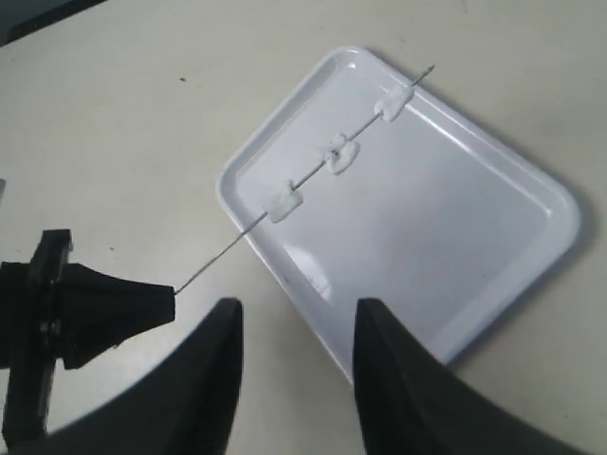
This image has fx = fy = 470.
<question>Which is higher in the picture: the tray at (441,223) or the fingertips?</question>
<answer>the tray at (441,223)</answer>
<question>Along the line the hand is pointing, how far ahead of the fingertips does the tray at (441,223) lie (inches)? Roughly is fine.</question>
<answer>around 8 in</answer>
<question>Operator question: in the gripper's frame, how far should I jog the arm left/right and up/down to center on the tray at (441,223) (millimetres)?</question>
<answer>right: 105 mm, down: 58 mm</answer>
